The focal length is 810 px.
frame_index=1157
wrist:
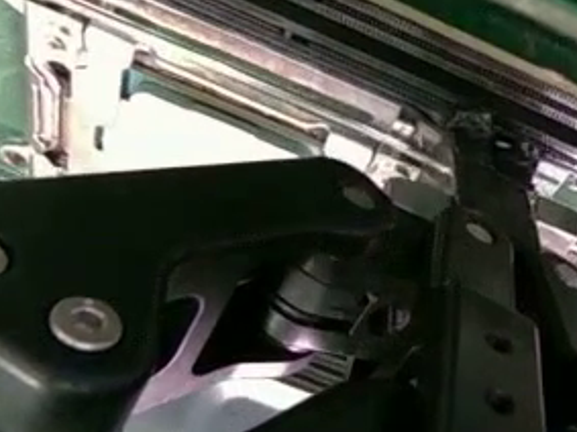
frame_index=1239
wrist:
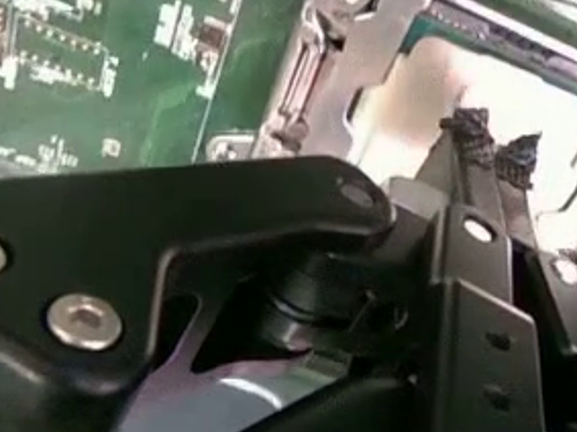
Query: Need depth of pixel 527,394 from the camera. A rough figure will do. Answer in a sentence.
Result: The camera depth at pixel 527,394 is 3 in.
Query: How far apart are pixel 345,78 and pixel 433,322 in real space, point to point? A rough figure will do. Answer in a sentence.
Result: Measured point to point, pixel 345,78 and pixel 433,322 are 3 in apart.
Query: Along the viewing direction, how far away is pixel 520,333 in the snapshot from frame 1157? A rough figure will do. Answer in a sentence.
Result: The range from the camera to pixel 520,333 in the snapshot from frame 1157 is 4 in.
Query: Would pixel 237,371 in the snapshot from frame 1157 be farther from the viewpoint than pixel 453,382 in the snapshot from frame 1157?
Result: yep
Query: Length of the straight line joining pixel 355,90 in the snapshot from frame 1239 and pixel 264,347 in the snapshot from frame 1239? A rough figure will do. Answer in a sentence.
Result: A string stretched from pixel 355,90 in the snapshot from frame 1239 to pixel 264,347 in the snapshot from frame 1239 would measure 3 in.
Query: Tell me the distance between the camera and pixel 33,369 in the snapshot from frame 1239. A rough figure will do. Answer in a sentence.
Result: The camera is separated from pixel 33,369 in the snapshot from frame 1239 by 3 in.
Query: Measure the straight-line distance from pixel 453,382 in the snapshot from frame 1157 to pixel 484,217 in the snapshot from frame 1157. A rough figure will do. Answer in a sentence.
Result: Measured point to point, pixel 453,382 in the snapshot from frame 1157 and pixel 484,217 in the snapshot from frame 1157 are 2 in apart.
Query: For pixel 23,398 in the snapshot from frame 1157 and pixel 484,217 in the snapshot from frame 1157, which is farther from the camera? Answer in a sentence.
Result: As for pixel 23,398 in the snapshot from frame 1157 and pixel 484,217 in the snapshot from frame 1157, the farther away is pixel 484,217 in the snapshot from frame 1157.
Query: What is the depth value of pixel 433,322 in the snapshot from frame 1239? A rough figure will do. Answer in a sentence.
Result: From the look of it, pixel 433,322 in the snapshot from frame 1239 is 4 in from the camera.
